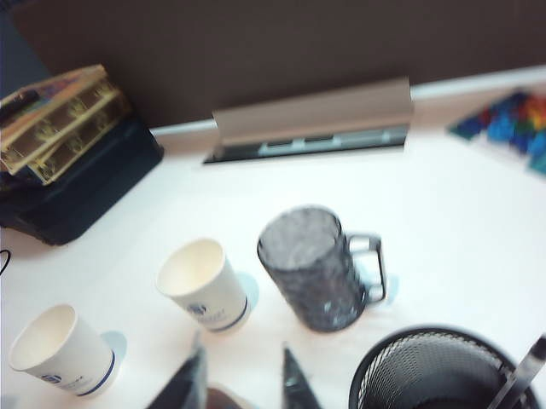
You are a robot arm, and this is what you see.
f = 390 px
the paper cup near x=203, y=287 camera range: 34.8 centimetres
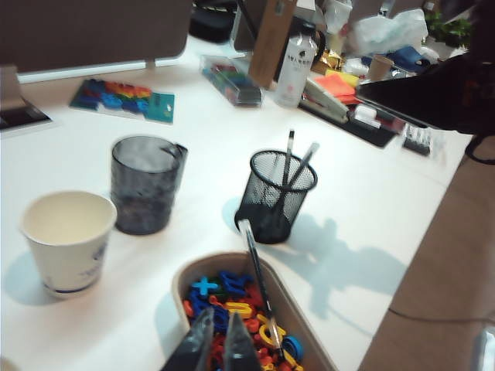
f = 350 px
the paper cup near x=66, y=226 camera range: 34.5 centimetres
